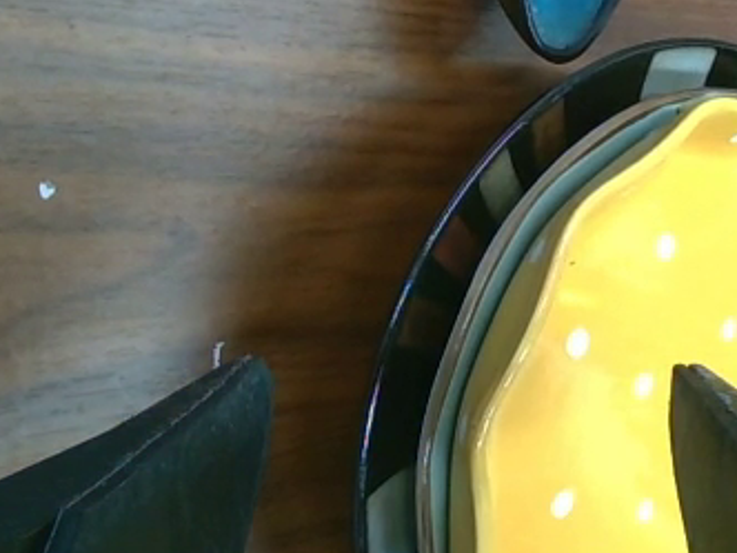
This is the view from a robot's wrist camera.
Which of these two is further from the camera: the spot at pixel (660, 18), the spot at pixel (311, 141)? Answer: The spot at pixel (660, 18).
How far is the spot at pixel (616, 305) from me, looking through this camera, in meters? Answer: 0.212 m.
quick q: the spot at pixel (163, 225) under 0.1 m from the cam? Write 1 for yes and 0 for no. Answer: 0
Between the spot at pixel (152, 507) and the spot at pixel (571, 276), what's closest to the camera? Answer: The spot at pixel (152, 507).
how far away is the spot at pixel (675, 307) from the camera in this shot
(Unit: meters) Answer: 0.223 m.
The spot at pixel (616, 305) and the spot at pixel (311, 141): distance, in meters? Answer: 0.091 m.
